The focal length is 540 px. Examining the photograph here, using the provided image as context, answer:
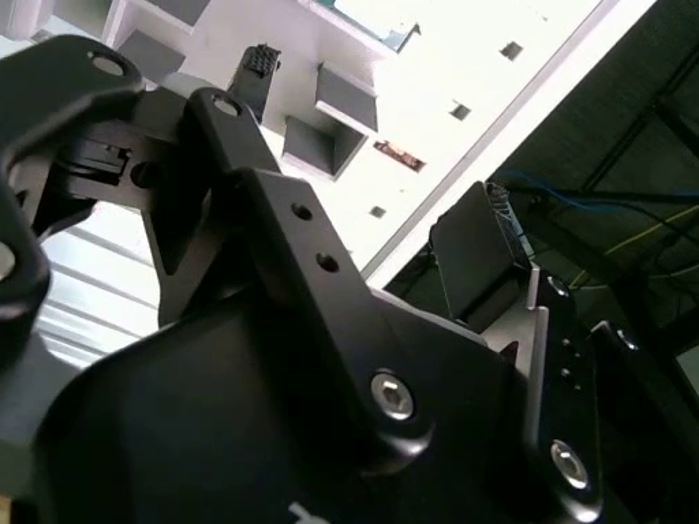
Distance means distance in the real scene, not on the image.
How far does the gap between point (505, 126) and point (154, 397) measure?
279mm

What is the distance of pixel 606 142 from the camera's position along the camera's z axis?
1.176 meters

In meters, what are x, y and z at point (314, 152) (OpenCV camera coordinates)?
(-0.018, -0.058, 0.286)

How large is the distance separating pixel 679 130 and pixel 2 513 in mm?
1421

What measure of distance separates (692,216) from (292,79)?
1.328m

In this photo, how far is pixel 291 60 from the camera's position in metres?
0.274

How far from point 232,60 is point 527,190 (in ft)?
3.416

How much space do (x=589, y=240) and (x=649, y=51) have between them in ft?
1.548

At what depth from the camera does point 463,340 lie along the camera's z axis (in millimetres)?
100

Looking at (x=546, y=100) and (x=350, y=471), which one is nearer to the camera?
(x=350, y=471)

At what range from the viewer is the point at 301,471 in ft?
0.212

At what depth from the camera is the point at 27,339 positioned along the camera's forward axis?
2.51 inches

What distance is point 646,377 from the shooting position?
4.38 inches

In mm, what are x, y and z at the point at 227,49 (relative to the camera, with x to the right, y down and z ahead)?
(-61, -106, 269)

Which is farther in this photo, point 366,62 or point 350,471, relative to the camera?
point 366,62

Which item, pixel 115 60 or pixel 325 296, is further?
pixel 115 60

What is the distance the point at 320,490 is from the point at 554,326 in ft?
0.206

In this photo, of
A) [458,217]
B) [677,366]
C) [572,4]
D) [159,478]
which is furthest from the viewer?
[677,366]

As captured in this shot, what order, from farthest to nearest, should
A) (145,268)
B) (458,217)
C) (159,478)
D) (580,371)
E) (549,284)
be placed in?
1. (145,268)
2. (458,217)
3. (549,284)
4. (580,371)
5. (159,478)

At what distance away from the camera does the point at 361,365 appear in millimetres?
71

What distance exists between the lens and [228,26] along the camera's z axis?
0.261m

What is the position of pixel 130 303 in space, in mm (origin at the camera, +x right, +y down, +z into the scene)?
(-161, 31, 392)

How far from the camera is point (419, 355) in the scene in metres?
0.090
